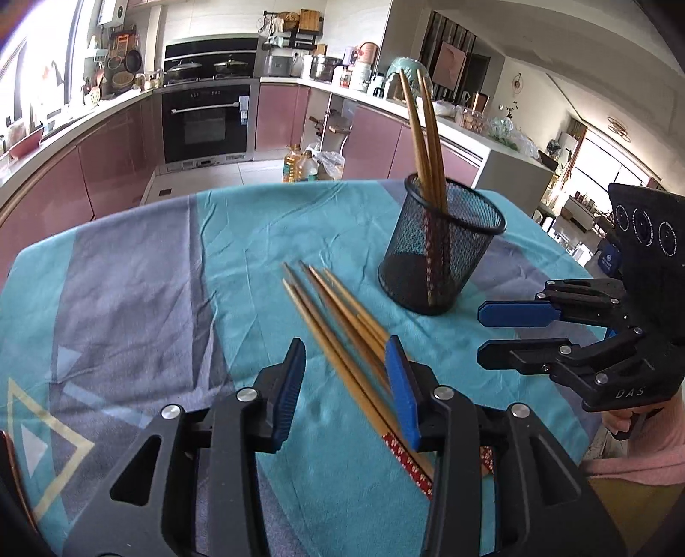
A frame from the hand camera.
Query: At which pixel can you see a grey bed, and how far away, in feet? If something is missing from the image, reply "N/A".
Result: N/A
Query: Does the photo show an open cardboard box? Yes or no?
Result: no
